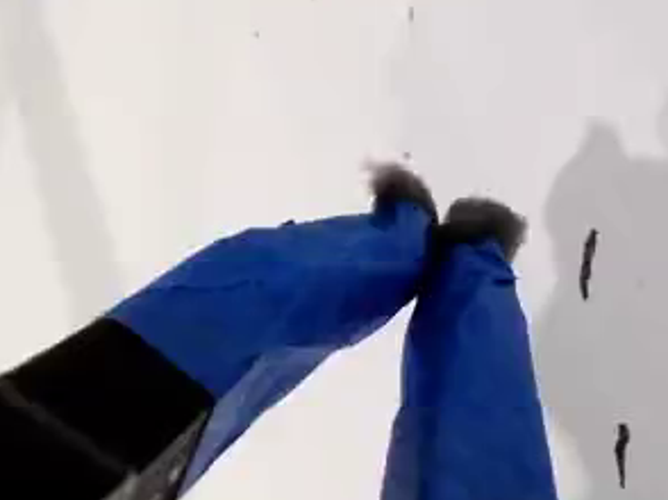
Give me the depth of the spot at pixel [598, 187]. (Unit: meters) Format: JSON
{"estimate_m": 0.213}
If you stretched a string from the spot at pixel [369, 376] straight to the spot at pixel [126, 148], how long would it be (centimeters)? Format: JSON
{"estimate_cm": 14.3}
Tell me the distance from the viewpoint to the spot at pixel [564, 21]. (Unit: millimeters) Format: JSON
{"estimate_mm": 222}
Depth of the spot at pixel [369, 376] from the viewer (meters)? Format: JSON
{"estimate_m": 0.266}
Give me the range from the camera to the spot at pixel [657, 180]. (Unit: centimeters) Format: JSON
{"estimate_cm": 20.2}
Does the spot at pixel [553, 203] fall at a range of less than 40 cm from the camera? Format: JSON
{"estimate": true}
